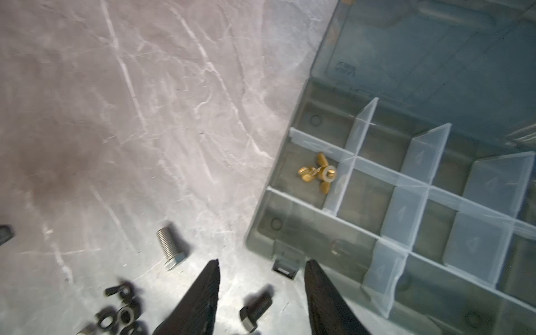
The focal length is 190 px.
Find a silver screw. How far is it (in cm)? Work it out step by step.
Pixel: (176, 256)
Edge pixels: (157, 233), (177, 264)
Span in the image = sqrt((177 - 157)**2 + (264 - 233)**2) = 37 px
Real span ~ 4.9 cm
Depth = focal length * real span / span in the image = 190 * 4.9 / 37 = 25.2 cm
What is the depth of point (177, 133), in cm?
28.1
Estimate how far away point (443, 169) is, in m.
0.231
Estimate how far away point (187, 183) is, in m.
0.270
